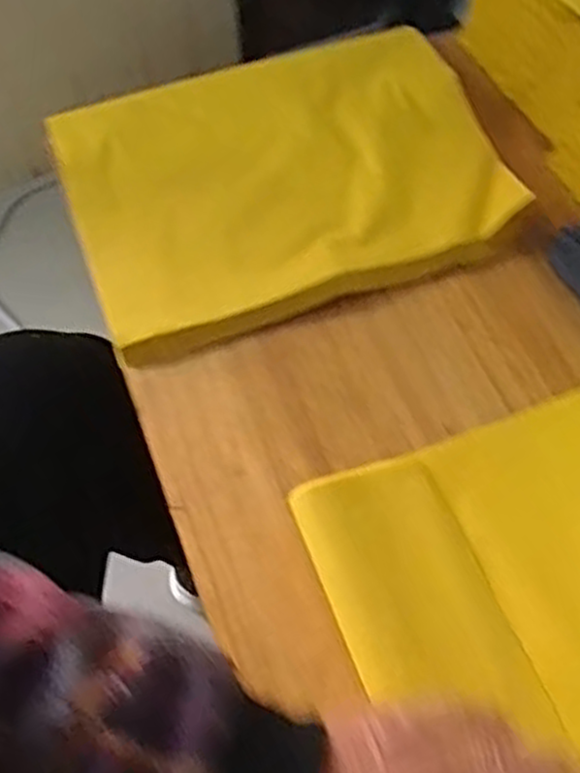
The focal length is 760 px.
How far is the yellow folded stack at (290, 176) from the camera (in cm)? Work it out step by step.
Edges: (80, 247), (477, 119)
True size: about 29.5 cm
Apparent size = sqrt((477 - 80)^2 + (247 - 119)^2) = 417 px
Distance = focal length * true size / apparent size = 760 * 29.5 / 417 = 53.8 cm
